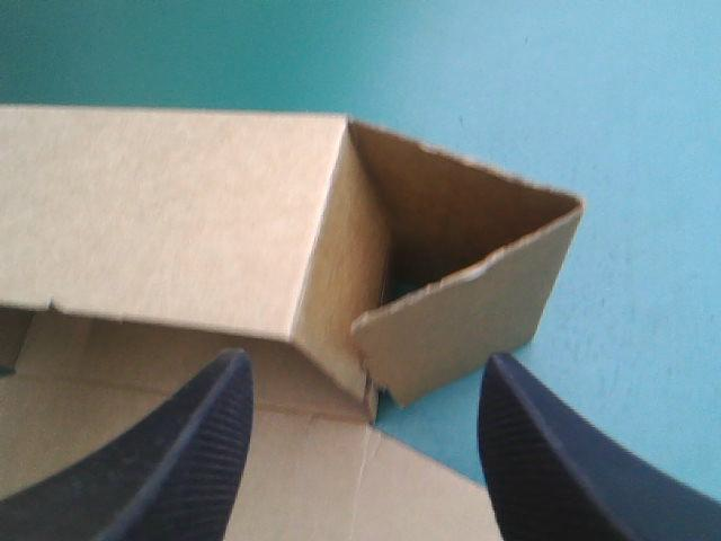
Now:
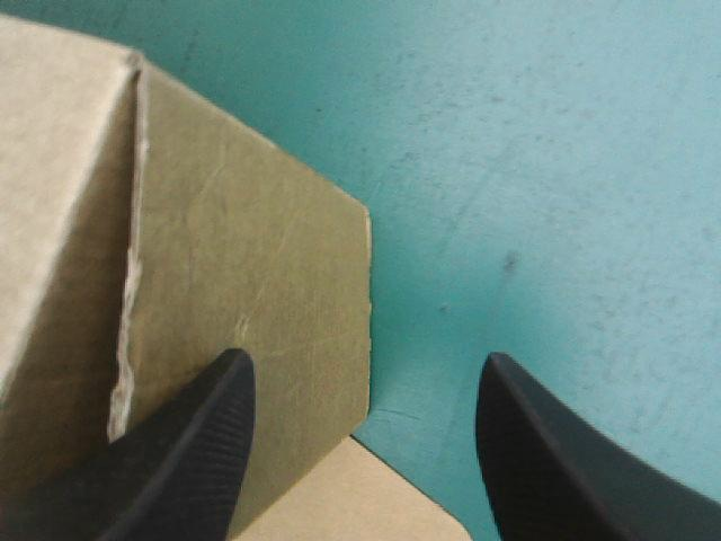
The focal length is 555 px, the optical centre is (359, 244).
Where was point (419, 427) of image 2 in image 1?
[462, 424]
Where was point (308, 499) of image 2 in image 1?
[389, 501]
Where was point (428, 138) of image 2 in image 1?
hidden
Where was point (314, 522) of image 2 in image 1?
[397, 519]
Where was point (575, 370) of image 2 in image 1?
[557, 359]
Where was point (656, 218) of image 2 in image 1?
[579, 257]
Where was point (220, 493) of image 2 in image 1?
on the gripper
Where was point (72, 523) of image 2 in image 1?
on the gripper
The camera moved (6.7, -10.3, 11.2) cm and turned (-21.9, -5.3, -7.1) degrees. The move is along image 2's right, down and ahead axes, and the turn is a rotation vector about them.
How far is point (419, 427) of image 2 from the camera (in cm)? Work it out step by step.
In image 1: (462, 424)
Lens distortion: small
Without the rotation = (462, 424) rotated by (21.9, 5.3, 7.1) degrees = (500, 222)
Shift in y = 222 - 427 = -205 px
Pixels from centre = 222 - 244 = -22 px
Depth = (focal length * move down - pixels from centre * move ahead) / shift = (555 * (-10.3) - (-22) * 11.2) / (-205) = (-5716.5 - (-246.4)) / (-205) = -5470.1 / (-205) = 26.7 cm
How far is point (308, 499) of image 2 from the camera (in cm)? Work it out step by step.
In image 1: (389, 501)
Lens distortion: small
Without the rotation = (389, 501) rotated by (21.9, 5.3, 7.1) degrees = (419, 278)
Shift in y = 278 - 499 = -221 px
Pixels from centre = 278 - 244 = 34 px
Depth = (focal length * move down - pixels from centre * move ahead) / shift = (555 * (-10.3) - 34 * 11.2) / (-221) = (-5716.5 - 380.8) / (-221) = -6097.3 / (-221) = 27.6 cm
